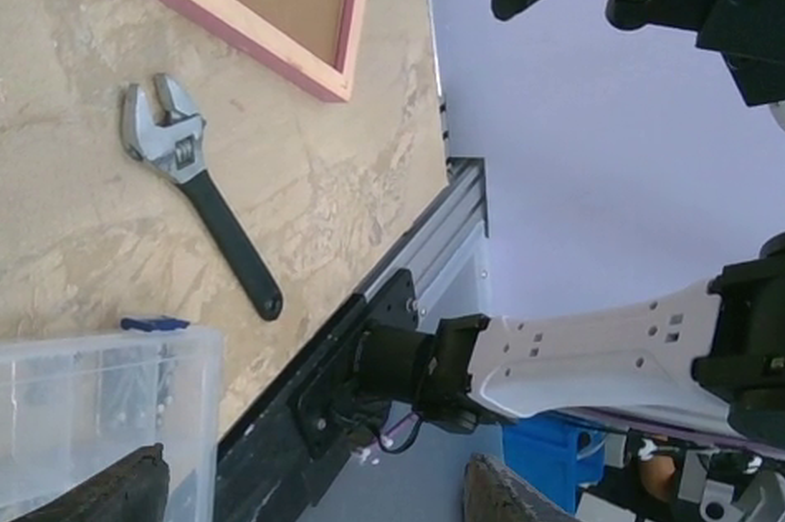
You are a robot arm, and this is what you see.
the wrench seen at column 166, row 144 lateral offset from jaws (inches): left by 4
the wrench seen at column 166, row 144 forward distance from tips along the gripper's axis (inches): 10
